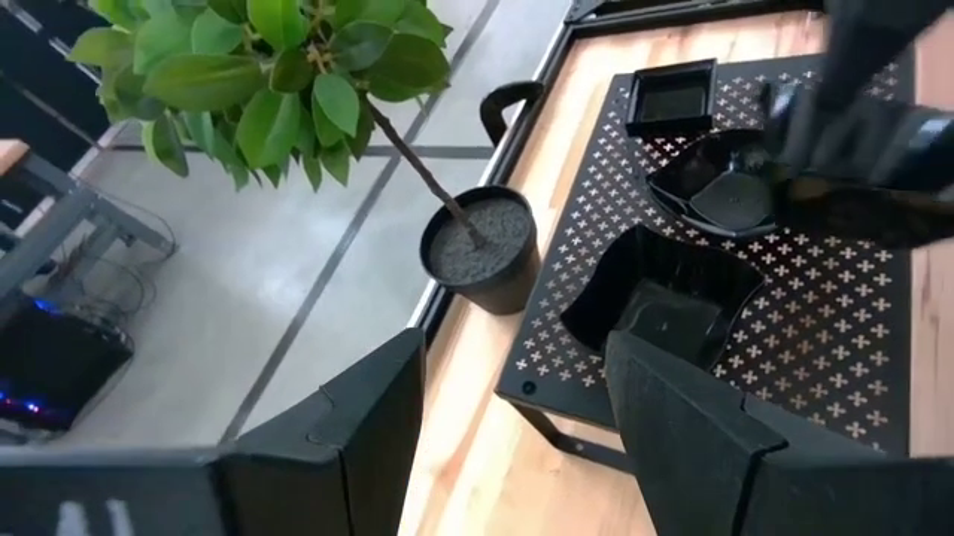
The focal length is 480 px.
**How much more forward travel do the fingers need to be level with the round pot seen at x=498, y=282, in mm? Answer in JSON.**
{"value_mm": 325}

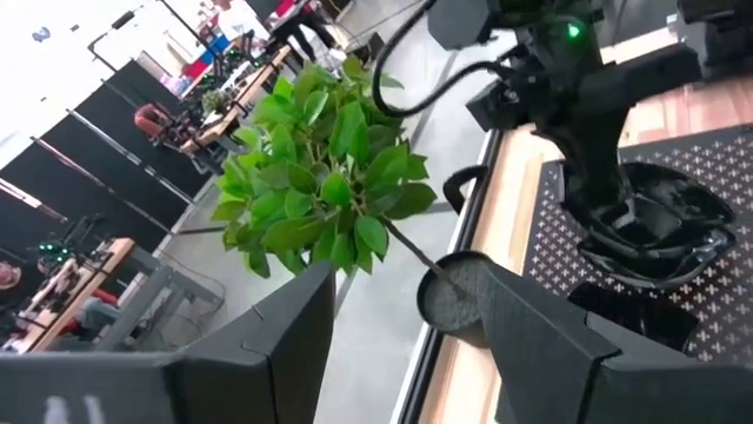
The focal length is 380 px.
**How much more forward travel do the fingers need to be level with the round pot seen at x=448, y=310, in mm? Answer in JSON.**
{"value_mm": 338}

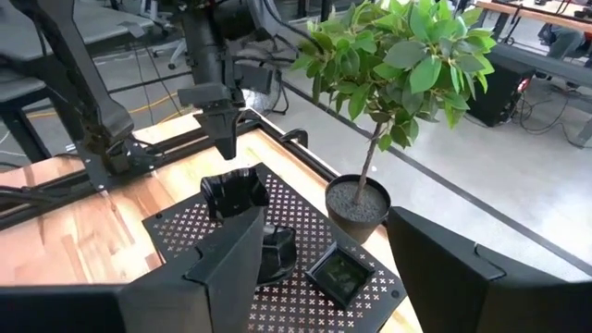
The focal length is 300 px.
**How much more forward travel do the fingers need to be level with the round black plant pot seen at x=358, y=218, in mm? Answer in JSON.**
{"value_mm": 367}

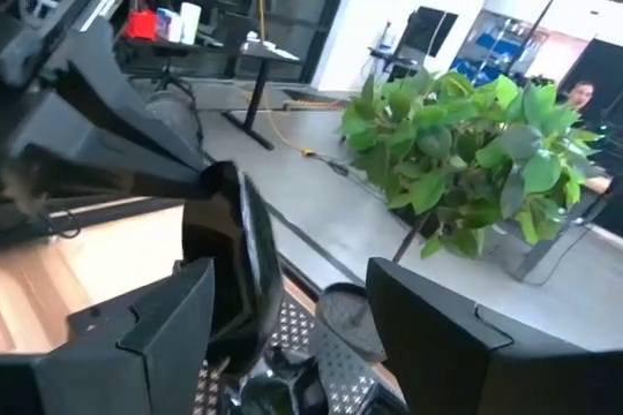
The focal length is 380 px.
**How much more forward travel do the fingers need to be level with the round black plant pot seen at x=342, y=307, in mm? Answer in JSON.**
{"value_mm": 349}

